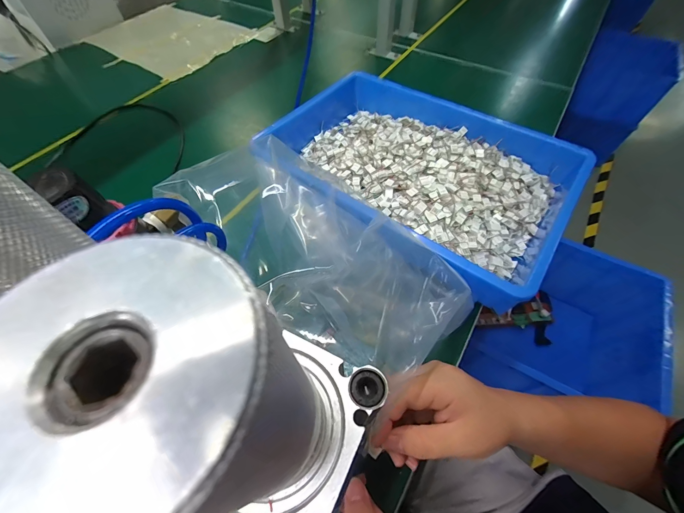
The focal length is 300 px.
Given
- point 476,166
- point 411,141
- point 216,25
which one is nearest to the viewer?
point 476,166

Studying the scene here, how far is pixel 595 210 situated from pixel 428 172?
4.833ft

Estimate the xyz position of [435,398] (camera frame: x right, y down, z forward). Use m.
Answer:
(0.074, 0.112, 0.236)

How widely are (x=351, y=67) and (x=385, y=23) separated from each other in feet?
0.538

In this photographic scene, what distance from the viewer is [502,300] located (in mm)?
331

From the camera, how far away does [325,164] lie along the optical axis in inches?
20.01

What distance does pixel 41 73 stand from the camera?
0.887m

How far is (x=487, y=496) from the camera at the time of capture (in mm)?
385

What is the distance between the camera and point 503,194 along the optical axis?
454 mm

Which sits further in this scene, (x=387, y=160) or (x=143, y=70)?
(x=143, y=70)

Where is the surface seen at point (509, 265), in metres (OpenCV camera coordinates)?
(0.224, 0.012, 0.400)

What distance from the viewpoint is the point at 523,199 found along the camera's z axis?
0.455 meters

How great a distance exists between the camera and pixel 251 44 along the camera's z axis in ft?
2.631

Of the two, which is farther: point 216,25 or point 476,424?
point 216,25

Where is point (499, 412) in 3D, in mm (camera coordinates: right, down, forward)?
(132, 131, 250)

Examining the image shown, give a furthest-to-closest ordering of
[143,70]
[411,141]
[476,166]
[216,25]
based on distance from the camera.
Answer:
[216,25]
[143,70]
[411,141]
[476,166]

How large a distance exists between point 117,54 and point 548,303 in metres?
1.450

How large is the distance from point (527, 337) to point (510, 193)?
2.007 feet

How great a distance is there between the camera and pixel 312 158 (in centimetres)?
52.5

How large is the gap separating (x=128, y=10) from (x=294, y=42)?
0.700m

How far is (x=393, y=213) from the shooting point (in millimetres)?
433

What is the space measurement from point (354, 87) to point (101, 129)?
0.515m

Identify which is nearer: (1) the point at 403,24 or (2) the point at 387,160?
(2) the point at 387,160
